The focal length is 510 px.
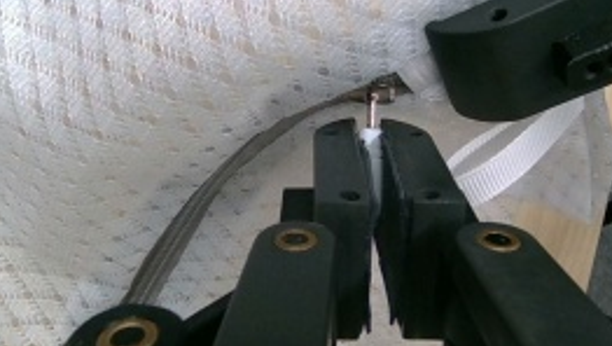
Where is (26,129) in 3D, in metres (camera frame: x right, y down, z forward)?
(-0.063, -0.010, 0.118)

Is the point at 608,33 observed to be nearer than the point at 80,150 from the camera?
Yes

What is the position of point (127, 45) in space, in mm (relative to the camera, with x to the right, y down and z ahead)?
(-37, -26, 106)

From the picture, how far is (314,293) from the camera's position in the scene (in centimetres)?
6.3

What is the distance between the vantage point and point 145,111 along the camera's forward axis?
0.113 m

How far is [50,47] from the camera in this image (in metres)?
0.109

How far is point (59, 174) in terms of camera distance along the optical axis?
126 mm

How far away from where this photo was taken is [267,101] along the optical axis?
11.3cm

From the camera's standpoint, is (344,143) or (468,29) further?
(344,143)

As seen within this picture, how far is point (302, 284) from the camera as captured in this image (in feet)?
0.212

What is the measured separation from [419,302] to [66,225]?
0.324ft

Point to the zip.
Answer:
(206, 192)

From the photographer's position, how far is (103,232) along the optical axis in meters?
0.139

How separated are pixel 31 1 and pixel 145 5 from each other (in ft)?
0.085

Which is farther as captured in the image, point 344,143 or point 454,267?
point 344,143

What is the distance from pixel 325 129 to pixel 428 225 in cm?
3.9

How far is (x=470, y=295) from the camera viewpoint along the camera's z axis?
0.067 meters
